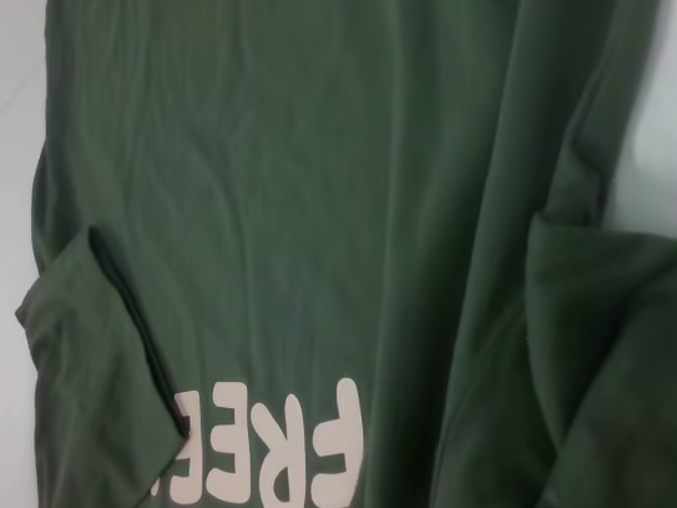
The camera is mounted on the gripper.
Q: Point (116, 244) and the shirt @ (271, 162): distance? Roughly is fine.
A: 16 cm
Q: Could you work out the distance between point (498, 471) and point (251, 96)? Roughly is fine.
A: 22 cm
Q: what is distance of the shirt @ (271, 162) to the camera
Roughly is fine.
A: 35 cm
